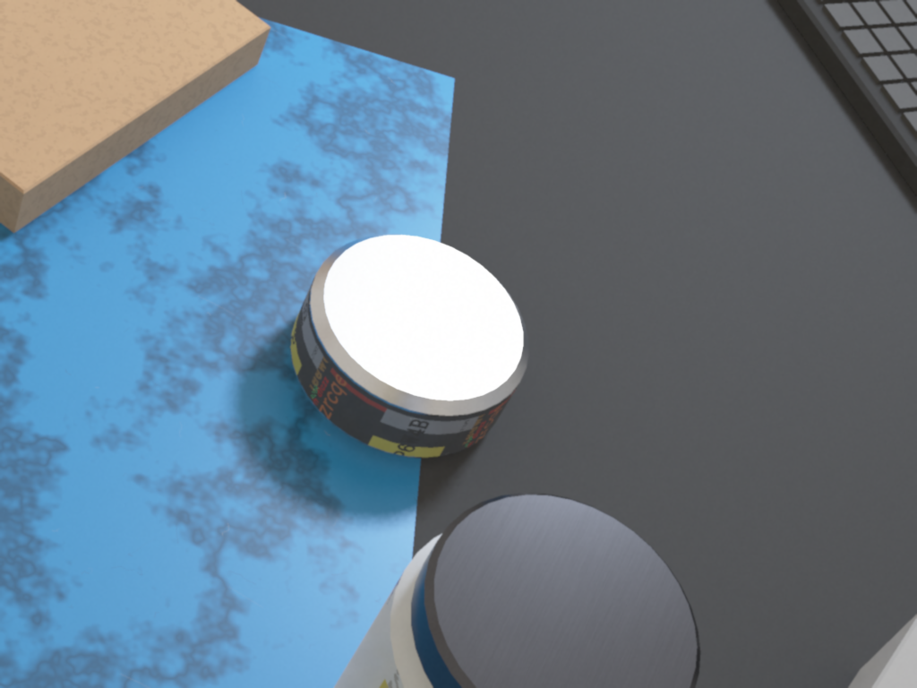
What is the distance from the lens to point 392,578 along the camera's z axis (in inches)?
25.13

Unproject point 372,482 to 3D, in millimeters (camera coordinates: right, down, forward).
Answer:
(-31, 50, 661)

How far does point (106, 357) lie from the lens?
2.150 ft

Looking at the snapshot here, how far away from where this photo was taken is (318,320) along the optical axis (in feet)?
2.15

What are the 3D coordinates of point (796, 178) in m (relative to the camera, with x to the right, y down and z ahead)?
(0.158, -0.077, 0.858)

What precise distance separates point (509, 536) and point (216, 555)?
16.1 cm

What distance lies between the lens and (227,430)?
654mm

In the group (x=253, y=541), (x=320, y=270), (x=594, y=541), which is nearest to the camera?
(x=594, y=541)

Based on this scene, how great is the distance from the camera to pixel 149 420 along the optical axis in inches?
25.38

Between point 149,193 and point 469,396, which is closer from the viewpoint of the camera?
point 469,396

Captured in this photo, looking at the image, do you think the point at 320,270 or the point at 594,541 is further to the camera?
the point at 320,270

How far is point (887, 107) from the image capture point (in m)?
0.90

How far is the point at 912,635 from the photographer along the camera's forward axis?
0.64m

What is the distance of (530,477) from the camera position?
689 millimetres

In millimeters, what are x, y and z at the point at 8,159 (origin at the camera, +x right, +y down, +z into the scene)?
(-164, -67, 667)

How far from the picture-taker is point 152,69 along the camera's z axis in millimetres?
722

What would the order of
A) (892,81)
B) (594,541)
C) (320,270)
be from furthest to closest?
(892,81) → (320,270) → (594,541)

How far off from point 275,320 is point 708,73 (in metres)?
0.30

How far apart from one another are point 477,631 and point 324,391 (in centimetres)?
20.6

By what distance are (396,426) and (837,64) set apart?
0.37m

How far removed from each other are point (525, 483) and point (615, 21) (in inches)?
11.56

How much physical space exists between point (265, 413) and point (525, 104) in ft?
0.76

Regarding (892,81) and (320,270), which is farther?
(892,81)
